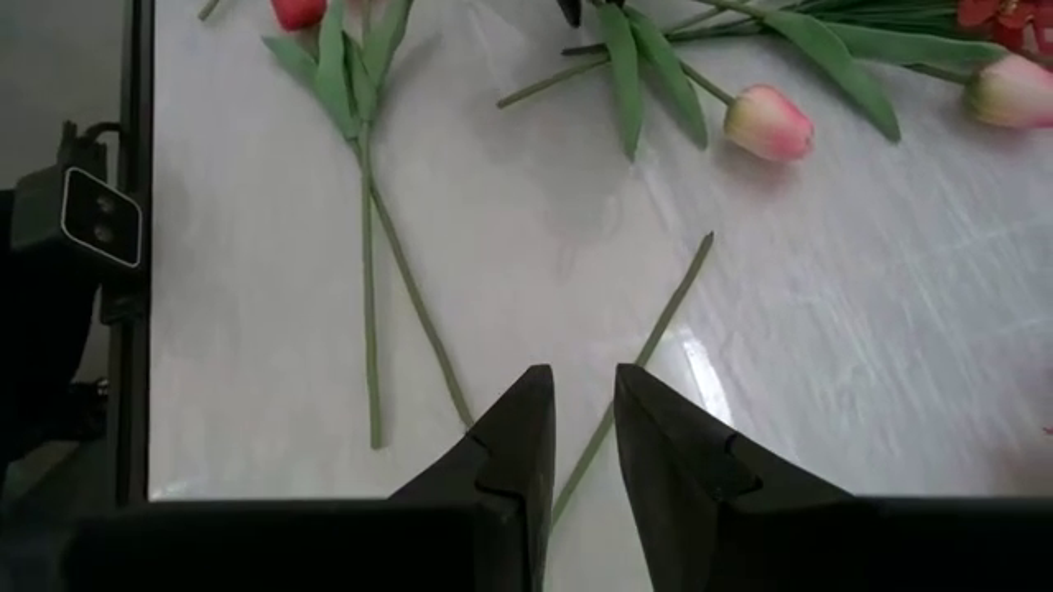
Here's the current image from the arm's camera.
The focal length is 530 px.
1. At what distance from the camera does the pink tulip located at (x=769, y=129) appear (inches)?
10.3 inches
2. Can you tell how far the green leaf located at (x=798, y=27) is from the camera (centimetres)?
29.9 centimetres
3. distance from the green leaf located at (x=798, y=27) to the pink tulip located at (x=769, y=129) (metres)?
0.088 metres
